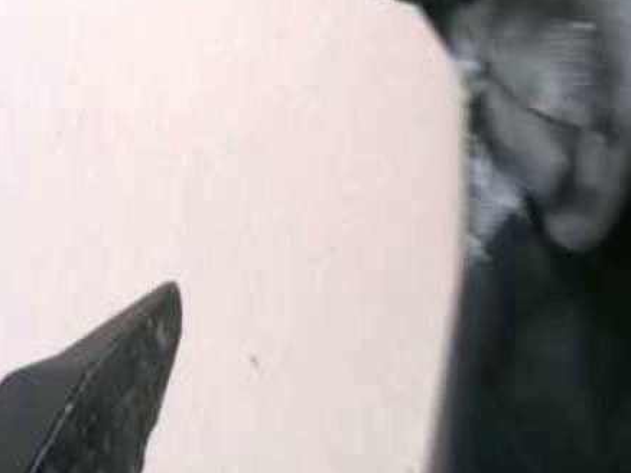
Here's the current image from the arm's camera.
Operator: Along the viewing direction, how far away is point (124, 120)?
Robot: 13.2 in.
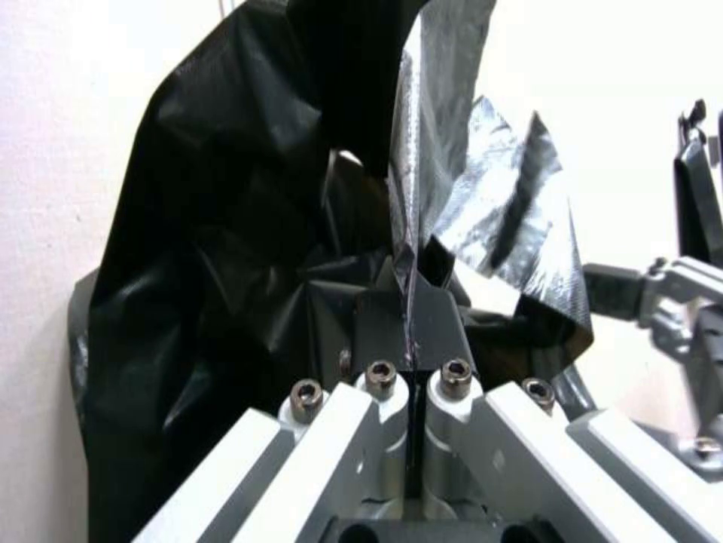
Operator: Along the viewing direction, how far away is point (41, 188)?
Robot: 7.8 in.
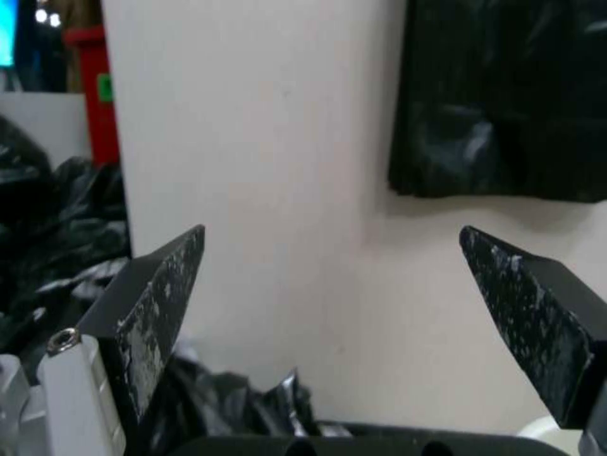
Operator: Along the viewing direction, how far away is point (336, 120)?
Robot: 18.1 in.
